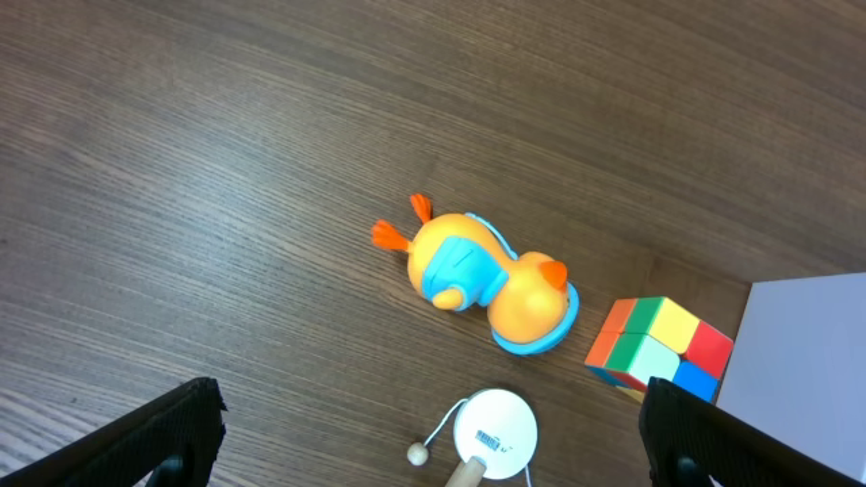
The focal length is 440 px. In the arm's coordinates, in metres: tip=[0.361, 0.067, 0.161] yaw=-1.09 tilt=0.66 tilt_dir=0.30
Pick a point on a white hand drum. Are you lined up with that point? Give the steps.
White hand drum: at (494, 432)
Going straight down, the gripper lands at: (390, 355)
Offset right in the picture ≈ 0.061 m
Offset up in the picture ≈ -0.043 m
Picture right, in the arm's axes = (cos(yaw), sin(yaw)) = (cos(-1.09), sin(-1.09)) = (0.462, -0.887)
Picture up, in the arm's axes = (-sin(yaw), cos(yaw)) = (0.887, 0.462)
Move = offset right × picture right + offset up × picture up = 0.061 × (0.462, -0.887) + (-0.043) × (0.887, 0.462) = (-0.010, -0.074) m
New position = tip + move = (0.361, 0.067) + (-0.010, -0.074) = (0.351, -0.007) m
Length of the move = √((-0.010)² + (-0.074)²) = 0.075 m
Lined up (within 0.02 m)? 0.075 ≥ 0.02, so no
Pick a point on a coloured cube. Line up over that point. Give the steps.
Coloured cube: at (658, 348)
Going straight down, the gripper lands at: (390, 355)
Offset right in the picture ≈ 0.143 m
Offset up in the picture ≈ 0.006 m
Picture right, in the arm's axes = (cos(yaw), sin(yaw)) = (cos(-1.09), sin(-1.09)) = (0.462, -0.887)
Picture up, in the arm's axes = (-sin(yaw), cos(yaw)) = (0.887, 0.462)
Move = offset right × picture right + offset up × picture up = 0.143 × (0.462, -0.887) + 0.006 × (0.887, 0.462) = (0.071, -0.124) m
New position = tip + move = (0.361, 0.067) + (0.071, -0.124) = (0.432, -0.057) m
Length of the move = √(0.071² + (-0.124)²) = 0.143 m
Lined up before the move (within 0.02 m)? 0.143 ≥ 0.02, so no
